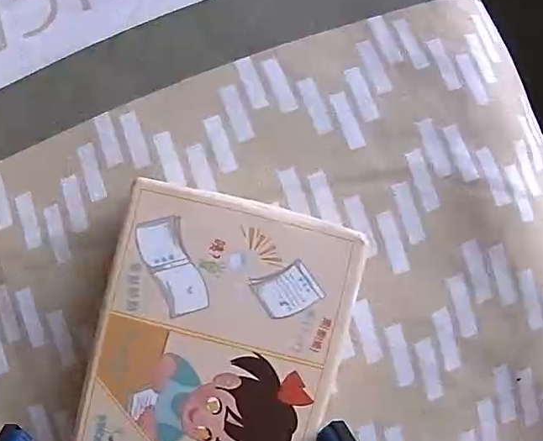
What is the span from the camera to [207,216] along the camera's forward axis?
111 millimetres

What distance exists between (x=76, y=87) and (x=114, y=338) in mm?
72

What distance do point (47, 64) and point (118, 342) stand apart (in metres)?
0.083

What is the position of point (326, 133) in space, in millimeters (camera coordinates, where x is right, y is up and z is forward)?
(15, 23, 135)

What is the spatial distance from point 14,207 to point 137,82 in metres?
0.048

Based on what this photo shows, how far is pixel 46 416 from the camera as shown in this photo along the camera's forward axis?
12.0cm

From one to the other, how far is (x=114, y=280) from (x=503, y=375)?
0.104 meters

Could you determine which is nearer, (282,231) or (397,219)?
(282,231)

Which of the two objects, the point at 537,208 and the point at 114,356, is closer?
the point at 114,356

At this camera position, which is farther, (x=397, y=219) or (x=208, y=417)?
(x=397, y=219)

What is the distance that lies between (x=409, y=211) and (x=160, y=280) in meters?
0.066

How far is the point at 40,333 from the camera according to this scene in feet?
0.404

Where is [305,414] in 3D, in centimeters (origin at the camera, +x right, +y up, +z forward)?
(0.8, -4.1, 10.5)

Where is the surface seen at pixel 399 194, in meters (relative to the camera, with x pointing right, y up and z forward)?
(0.034, 0.007, 0.133)

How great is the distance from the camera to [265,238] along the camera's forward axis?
0.364 ft

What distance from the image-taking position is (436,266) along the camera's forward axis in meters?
0.131

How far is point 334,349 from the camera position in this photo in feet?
0.355

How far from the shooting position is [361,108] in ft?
0.447

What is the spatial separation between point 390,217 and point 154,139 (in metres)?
0.064

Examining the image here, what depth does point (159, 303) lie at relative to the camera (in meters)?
0.107

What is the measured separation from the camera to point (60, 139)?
0.430ft
